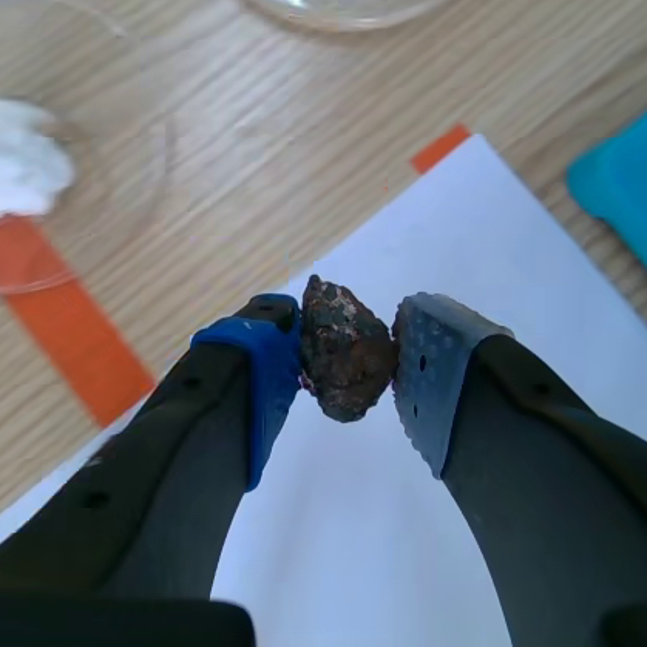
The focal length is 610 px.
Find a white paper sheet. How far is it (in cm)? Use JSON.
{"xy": [414, 542], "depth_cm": 16.3}
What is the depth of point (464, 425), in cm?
11.7
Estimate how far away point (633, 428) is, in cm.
16.7
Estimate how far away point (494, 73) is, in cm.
18.1
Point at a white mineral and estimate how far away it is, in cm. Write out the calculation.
Location: (14, 172)
Edges: (20, 101), (20, 215)
Size in the image = 215 − 101 = 114 px
Real size ≈ 3.2 cm
Depth = focal length × real size ÷ size in the image = 610 × 3.2 ÷ 114 = 17.1 cm
